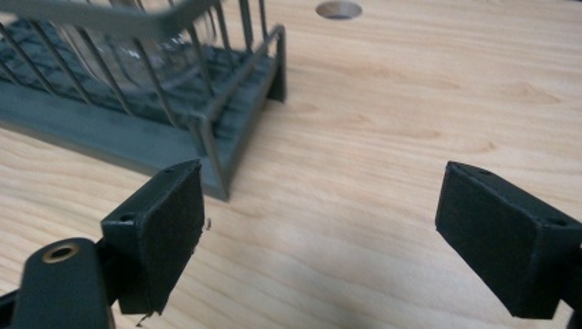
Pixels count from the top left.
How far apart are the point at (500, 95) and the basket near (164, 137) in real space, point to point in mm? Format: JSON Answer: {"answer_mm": 237}
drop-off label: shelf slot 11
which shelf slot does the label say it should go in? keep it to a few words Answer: slot 11
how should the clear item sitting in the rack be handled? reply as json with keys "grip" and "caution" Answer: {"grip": "gentle and steady", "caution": "it may be breakable, so lift it clear of the bars before moving it sideways"}
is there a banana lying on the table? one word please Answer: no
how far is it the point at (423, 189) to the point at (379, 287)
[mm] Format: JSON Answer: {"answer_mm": 64}
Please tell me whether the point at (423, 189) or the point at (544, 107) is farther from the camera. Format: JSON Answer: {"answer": "point at (544, 107)"}
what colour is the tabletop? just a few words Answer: light wood brown
